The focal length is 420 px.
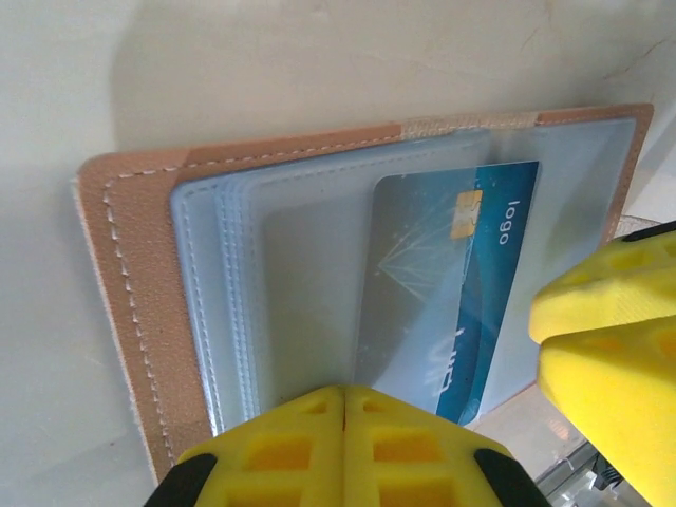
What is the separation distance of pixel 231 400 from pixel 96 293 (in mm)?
32

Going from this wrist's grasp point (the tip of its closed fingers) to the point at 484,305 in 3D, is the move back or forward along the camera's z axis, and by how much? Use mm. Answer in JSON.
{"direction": "forward", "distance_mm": 19}

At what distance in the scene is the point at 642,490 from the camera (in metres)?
0.084

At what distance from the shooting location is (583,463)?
0.286 metres

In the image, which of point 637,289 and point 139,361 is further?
point 637,289

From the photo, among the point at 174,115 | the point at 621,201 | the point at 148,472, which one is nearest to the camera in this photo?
the point at 174,115

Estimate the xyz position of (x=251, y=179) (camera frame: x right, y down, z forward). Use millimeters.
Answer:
(-13, -11, 64)

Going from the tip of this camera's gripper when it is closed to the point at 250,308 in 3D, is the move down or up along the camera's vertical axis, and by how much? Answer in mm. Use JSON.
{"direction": "up", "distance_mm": 25}

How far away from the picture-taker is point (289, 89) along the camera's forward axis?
2.83 inches

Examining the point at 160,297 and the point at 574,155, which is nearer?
the point at 160,297

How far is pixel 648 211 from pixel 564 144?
10.2cm

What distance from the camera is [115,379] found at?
0.245ft

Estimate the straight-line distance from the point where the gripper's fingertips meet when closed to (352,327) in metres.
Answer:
0.021

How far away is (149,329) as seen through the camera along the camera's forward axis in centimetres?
7.0

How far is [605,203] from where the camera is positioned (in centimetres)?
13.4

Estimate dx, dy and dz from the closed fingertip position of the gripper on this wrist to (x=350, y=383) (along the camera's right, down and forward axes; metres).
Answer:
(0.001, -0.006, -0.001)

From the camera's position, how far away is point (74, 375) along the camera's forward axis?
0.070 meters

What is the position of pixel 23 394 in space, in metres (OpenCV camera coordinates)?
(-0.051, 0.023, 0.067)

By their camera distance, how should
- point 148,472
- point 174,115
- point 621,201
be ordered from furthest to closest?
point 621,201 > point 148,472 > point 174,115

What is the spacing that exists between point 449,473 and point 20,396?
68 mm

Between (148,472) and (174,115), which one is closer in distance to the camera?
(174,115)

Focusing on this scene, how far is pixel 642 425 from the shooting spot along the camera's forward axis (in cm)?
8.0

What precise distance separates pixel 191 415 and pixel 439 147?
7.2cm

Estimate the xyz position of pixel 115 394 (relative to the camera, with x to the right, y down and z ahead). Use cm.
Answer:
(-4.1, 2.6, 7.6)

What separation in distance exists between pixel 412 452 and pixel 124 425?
0.179 ft

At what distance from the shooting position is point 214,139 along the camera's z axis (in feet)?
0.224

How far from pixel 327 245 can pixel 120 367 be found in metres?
0.043
